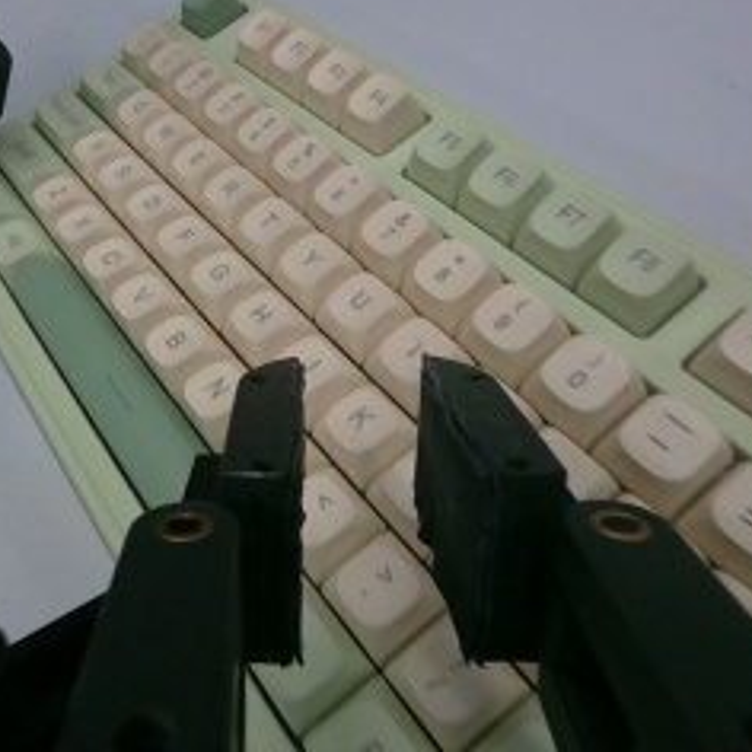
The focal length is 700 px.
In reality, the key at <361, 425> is 0.016 metres wide.
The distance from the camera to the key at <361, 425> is 0.143 metres.
